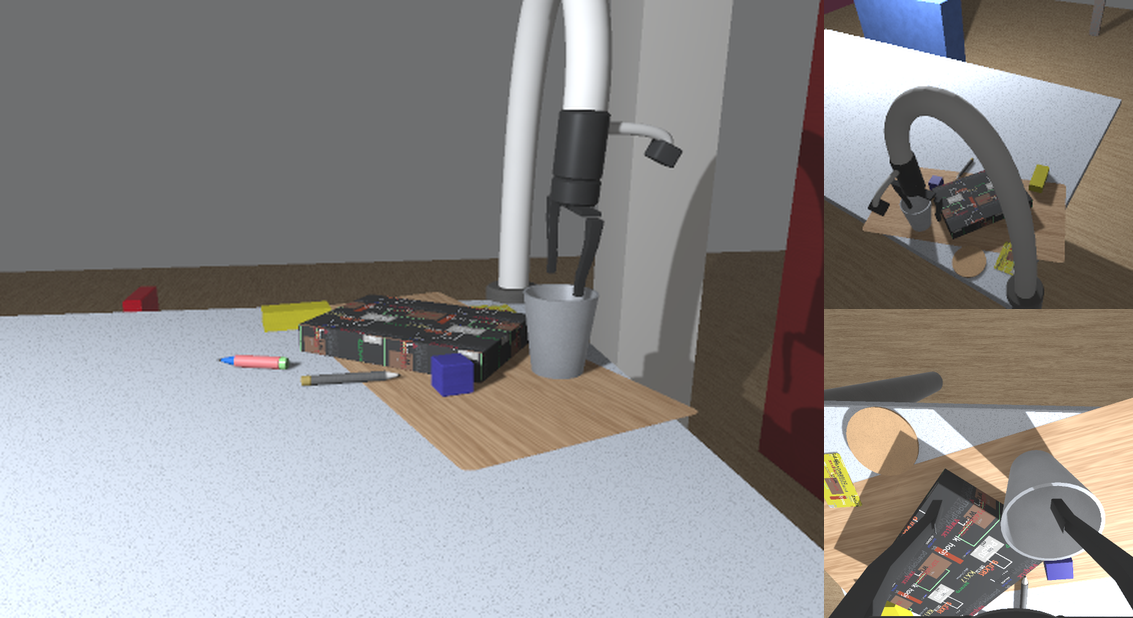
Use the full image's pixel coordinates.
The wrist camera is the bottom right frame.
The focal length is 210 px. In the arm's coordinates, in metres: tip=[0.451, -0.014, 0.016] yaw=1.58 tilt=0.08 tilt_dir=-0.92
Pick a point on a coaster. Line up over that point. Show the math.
Coaster: at (882, 441)
Spot straight below the gripper: (997, 457)
Error right in the image ≈ -0.141 m
Error up in the image ≈ 0.021 m
Image right, in the arm's axes = (cos(yaw), sin(yaw)) = (cos(1.58), sin(1.58)) = (-0.009, 1.000)
Image up, in the arm's axes = (-sin(yaw), cos(yaw)) = (-1.000, -0.009)
Move = error right × image right + error up × image up = -0.141 × (-0.009, 1.000) + 0.021 × (-1.000, -0.009) = (-0.020, -0.141) m
Target = tip + move = (0.451, -0.014) + (-0.020, -0.141) = (0.431, -0.155) m
Distance to move = √((-0.020)² + (-0.141)²) = 0.142 m
Already lined up (within 0.02 m)? 0.142 ≥ 0.02, so no
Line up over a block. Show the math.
Block: at (1059, 569)
Spot straight below the gripper: (997, 457)
Error right in the image ≈ 0.088 m
Error up in the image ≈ -0.151 m
Image right, in the arm's axes = (cos(yaw), sin(yaw)) = (cos(1.58), sin(1.58)) = (-0.009, 1.000)
Image up, in the arm's axes = (-sin(yaw), cos(yaw)) = (-1.000, -0.009)
Move = error right × image right + error up × image up = 0.088 × (-0.009, 1.000) + (-0.151) × (-1.000, -0.009) = (0.150, 0.089) m
Target = tip + move = (0.451, -0.014) + (0.150, 0.089) = (0.601, 0.075) m
Distance to move = √(0.150² + 0.089²) = 0.174 m
Already lined up (within 0.02 m)? 0.174 ≥ 0.02, so no
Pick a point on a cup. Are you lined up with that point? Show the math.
Cup: at (1034, 512)
Spot straight below the gripper: (997, 457)
Error right in the image ≈ 0.045 m
Error up in the image ≈ -0.051 m
Image right, in the arm's axes = (cos(yaw), sin(yaw)) = (cos(1.58), sin(1.58)) = (-0.009, 1.000)
Image up, in the arm's axes = (-sin(yaw), cos(yaw)) = (-1.000, -0.009)
Move = error right × image right + error up × image up = 0.045 × (-0.009, 1.000) + (-0.051) × (-1.000, -0.009) = (0.051, 0.045) m
Target = tip + move = (0.451, -0.014) + (0.051, 0.045) = (0.502, 0.031) m
Distance to move = √(0.051² + 0.045²) = 0.068 m
Lined up (within 0.02 m)? 0.068 ≥ 0.02, so no
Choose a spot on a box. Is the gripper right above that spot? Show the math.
Box: at (959, 555)
Spot straight below the gripper: (997, 457)
Error right in the image ≈ -0.049 m
Error up in the image ≈ -0.132 m
Image right, in the arm's axes = (cos(yaw), sin(yaw)) = (cos(1.58), sin(1.58)) = (-0.009, 1.000)
Image up, in the arm's axes = (-sin(yaw), cos(yaw)) = (-1.000, -0.009)
Move = error right × image right + error up × image up = -0.049 × (-0.009, 1.000) + (-0.132) × (-1.000, -0.009) = (0.132, -0.048) m
Target = tip + move = (0.451, -0.014) + (0.132, -0.048) = (0.583, -0.062) m
Distance to move = √(0.132² + (-0.048)²) = 0.140 m
Lined up (within 0.02 m)? 0.140 ≥ 0.02, so no
